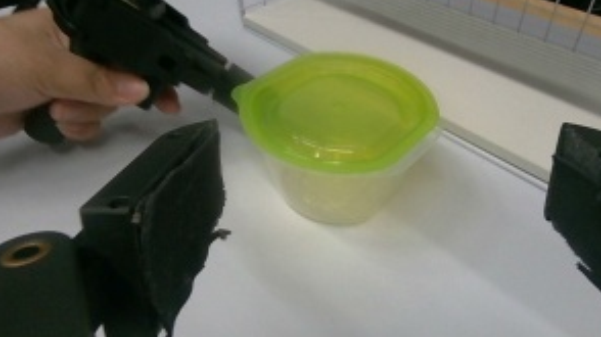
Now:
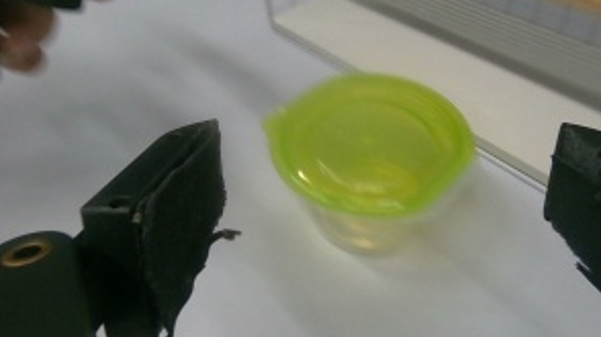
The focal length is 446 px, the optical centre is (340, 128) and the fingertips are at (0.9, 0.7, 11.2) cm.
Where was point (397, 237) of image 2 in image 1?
[366, 208]
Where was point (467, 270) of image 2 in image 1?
[437, 241]
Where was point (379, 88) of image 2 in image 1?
[348, 66]
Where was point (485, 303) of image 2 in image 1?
[456, 271]
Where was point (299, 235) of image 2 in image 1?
[268, 207]
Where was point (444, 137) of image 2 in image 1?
[411, 108]
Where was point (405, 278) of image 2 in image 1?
[378, 250]
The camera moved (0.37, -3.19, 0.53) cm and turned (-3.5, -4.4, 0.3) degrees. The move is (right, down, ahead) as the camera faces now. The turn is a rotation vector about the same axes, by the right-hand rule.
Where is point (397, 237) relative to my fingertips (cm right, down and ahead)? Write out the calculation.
In image 1: (366, 208)
Lens distortion: small
With the camera's turn undone = (366, 208) rotated by (3.5, 4.4, -0.3) degrees = (401, 180)
Shift in y = 180 - 237 = -57 px
Pixels from centre = 180 - 128 = 52 px
Depth = (focal length · move down - pixels from centre · move ahead) / shift = (446 · (-3.19) - 52 · 0.53) / (-57) = (-1422.74 - 27.56) / (-57) = -1450.3 / (-57) = 25.4 cm
Right of the camera = (x - centre x) · depth / focal length = (397 - 340) · 25.4 / 446 = 3.2 cm
Down from the camera = (y - centre y) · depth / focal length = (237 - 128) · 25.4 / 446 = 6.2 cm
Offset = (right, down, depth) - fingertips = (3.2, 6.2, 25.4) - (0.9, 0.7, 11.2) = (2.3, 5.5, 14.2) cm
If I closed now, would that point be between the fingertips? no
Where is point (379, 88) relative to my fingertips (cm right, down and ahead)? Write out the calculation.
In image 1: (348, 66)
Lens distortion: small
With the camera's turn undone = (348, 66) rotated by (3.5, 4.4, -0.3) degrees = (382, 37)
Shift in y = 37 - 88 = -51 px
Pixels from centre = 37 - 128 = -91 px
Depth = (focal length · move down - pixels from centre · move ahead) / shift = (446 · (-3.19) - (-91) · 0.53) / (-51) = (-1422.74 - (-48.23)) / (-51) = -1374.51 / (-51) = 27.0 cm
Right of the camera = (x - centre x) · depth / focal length = (379 - 340) · 27.0 / 446 = 2.4 cm
Down from the camera = (y - centre y) · depth / focal length = (88 - 128) · 27.0 / 446 = -2.4 cm
Offset = (right, down, depth) - fingertips = (2.4, -2.4, 27.0) - (0.9, 0.7, 11.2) = (1.5, -3.1, 15.8) cm
If I closed now, would that point be between the fingertips? no
